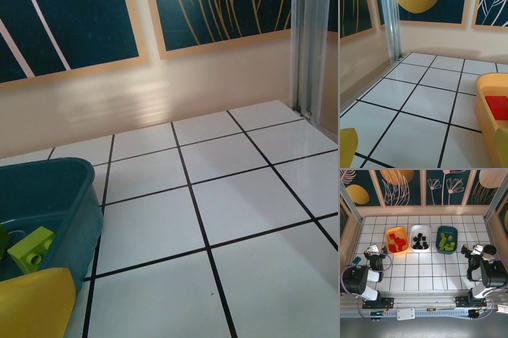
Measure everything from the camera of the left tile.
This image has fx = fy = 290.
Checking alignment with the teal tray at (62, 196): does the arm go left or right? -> That's left.
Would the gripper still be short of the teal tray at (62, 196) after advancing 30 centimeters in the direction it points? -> no
